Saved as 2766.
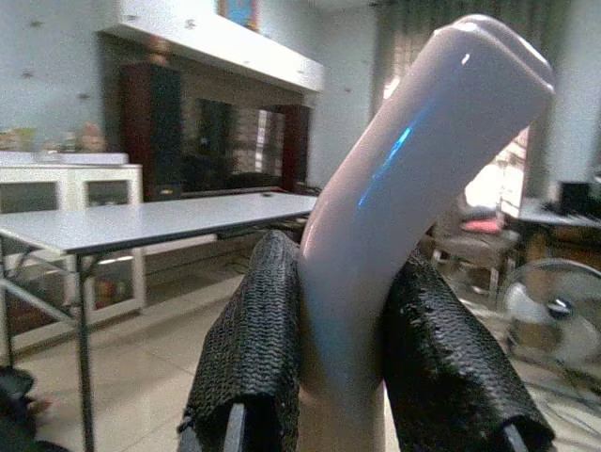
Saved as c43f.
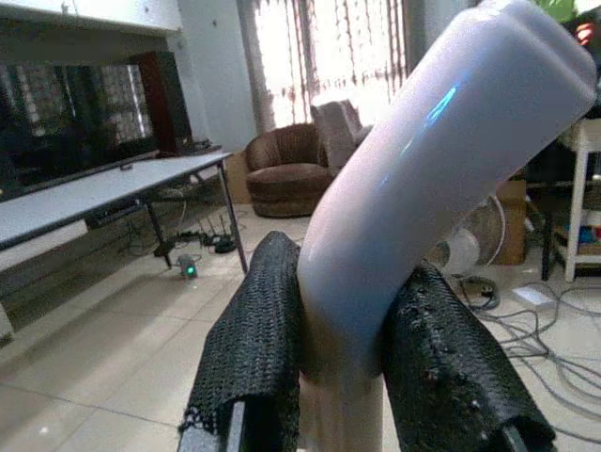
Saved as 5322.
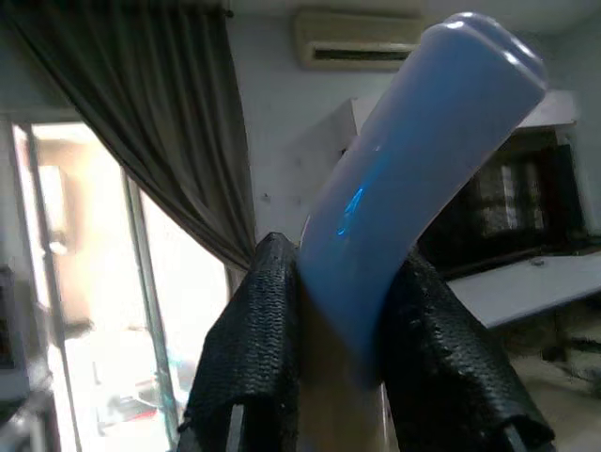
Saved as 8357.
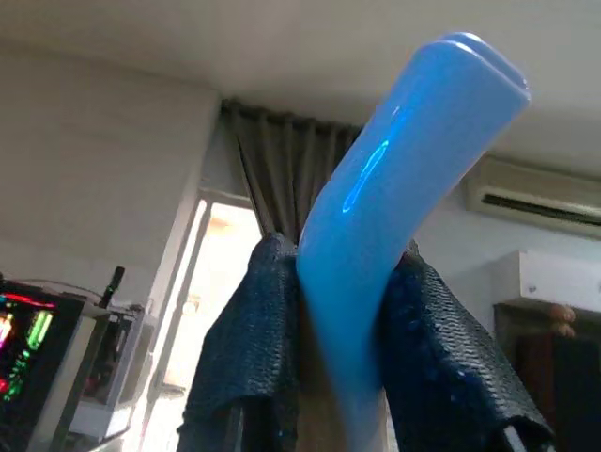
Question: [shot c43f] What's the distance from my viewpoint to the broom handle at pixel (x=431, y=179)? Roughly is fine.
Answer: Somewhere near 6 cm.

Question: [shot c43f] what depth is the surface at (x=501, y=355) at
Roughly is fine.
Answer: I'd say 6 cm.

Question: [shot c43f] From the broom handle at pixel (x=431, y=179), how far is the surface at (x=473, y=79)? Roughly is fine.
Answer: About 2 cm, straight-line.

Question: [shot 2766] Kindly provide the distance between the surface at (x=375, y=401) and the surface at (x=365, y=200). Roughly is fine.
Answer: The distance is about 4 cm.

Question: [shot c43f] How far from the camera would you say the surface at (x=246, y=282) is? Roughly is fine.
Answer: 9 cm from the camera.

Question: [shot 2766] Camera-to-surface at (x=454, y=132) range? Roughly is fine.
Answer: Close to 7 cm.

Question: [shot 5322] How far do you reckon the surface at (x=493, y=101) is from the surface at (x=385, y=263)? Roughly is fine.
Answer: They're about 3 cm apart.

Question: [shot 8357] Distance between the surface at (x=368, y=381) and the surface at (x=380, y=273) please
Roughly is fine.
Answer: approx 2 cm

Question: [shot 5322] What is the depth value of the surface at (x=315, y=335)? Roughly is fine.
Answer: Approximately 8 cm.

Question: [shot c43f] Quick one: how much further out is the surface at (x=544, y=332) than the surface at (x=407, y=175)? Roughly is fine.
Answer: Roughly 116 cm.

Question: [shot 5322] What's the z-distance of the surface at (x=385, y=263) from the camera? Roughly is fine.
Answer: Estimated at 7 cm.

